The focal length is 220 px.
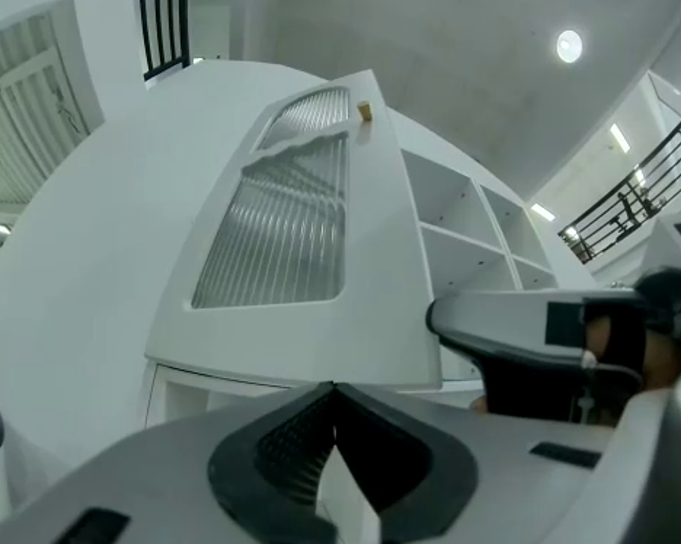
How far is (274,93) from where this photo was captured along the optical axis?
46.02 inches

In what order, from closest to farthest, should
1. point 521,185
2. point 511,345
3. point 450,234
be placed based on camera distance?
point 511,345
point 450,234
point 521,185

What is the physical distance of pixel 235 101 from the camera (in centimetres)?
101.5

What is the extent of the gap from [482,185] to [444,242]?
14.69 inches

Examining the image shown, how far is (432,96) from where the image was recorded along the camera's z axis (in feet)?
8.716

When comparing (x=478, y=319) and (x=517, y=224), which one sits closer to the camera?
(x=478, y=319)

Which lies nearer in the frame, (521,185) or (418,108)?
(418,108)

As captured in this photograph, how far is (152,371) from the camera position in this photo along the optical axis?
197 millimetres

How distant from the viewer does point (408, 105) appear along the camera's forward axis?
2.830m

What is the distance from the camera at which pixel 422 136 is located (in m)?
1.408

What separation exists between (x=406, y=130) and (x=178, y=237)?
1.548 m

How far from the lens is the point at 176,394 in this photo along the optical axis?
0.739 feet

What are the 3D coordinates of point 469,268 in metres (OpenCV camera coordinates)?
(0.355, -0.010, 0.560)

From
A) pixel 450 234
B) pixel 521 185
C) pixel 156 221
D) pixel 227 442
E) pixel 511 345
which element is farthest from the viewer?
pixel 521 185

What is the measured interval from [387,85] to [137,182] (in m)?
3.472

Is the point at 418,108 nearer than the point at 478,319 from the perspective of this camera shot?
No

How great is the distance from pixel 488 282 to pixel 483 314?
556mm

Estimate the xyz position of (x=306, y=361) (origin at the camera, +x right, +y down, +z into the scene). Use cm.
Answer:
(-2.3, 6.1, 14.3)

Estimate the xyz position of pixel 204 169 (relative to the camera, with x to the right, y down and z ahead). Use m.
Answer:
(-0.502, -0.383, 0.689)

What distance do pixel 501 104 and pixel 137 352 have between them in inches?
181.07

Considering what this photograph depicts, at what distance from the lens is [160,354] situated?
0.185m

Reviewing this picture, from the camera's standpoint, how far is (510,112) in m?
2.546

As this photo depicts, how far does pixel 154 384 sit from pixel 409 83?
3.933 m
